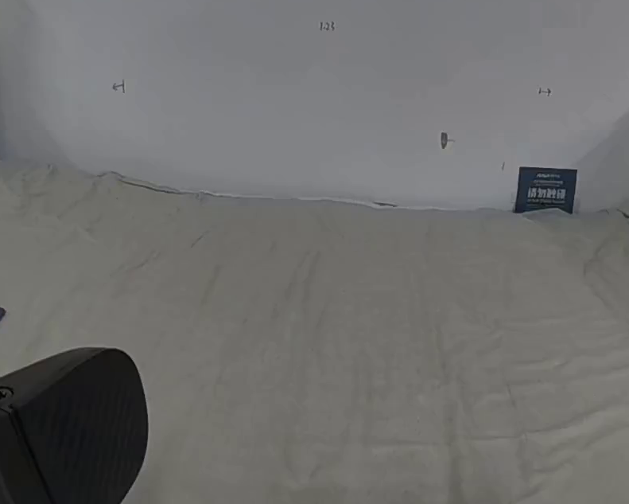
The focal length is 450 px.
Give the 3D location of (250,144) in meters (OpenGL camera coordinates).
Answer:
(-0.183, 0.293, -1.242)

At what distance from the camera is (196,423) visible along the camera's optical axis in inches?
18.03

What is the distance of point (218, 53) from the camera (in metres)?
1.162

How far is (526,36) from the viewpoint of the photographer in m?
1.000

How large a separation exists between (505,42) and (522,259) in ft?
2.009

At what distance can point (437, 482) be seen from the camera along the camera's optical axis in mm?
391

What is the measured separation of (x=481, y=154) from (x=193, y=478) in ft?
3.450

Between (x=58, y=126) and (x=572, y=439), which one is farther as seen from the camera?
(x=58, y=126)

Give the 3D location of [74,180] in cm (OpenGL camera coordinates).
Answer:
(-68.2, 16.0, -117.2)

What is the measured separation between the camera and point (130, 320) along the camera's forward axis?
0.615 m

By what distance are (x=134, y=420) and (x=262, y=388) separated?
0.438 metres

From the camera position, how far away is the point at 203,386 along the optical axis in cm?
51.1

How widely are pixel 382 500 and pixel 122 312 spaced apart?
431 millimetres

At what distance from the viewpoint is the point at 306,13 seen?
107.9 cm

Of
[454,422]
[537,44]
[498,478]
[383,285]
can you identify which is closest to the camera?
[498,478]

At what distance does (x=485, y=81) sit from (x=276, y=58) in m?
0.573

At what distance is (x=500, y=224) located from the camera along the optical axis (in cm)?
100.8

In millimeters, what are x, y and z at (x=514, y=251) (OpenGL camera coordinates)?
(402, -11, -866)

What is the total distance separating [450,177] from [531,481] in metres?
0.932

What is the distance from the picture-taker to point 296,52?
1.124m

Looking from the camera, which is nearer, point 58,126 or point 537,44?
point 537,44

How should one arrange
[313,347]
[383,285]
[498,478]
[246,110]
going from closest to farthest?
[498,478] → [313,347] → [383,285] → [246,110]
